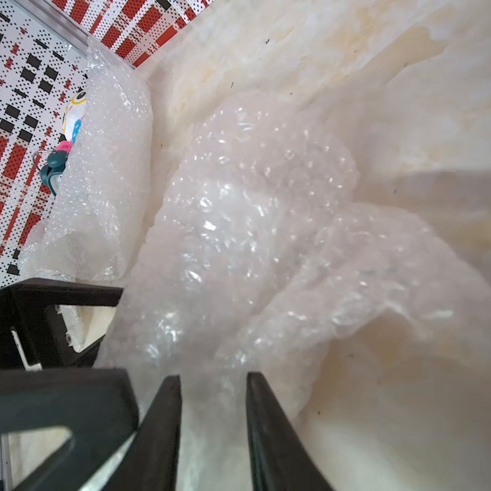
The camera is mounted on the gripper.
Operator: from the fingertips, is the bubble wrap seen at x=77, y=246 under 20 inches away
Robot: yes
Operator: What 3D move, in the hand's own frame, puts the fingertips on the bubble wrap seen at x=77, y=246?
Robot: 5.6 inches to the left, 1.9 inches down, 7.7 inches forward
